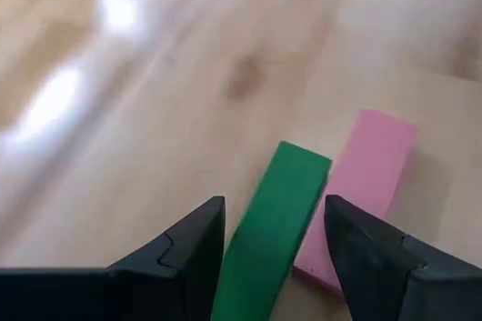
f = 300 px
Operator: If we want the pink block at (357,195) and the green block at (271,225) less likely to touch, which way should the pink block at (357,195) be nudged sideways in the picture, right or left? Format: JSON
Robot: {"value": "right"}
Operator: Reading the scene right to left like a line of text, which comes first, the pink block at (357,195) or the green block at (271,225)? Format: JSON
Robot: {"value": "the pink block"}
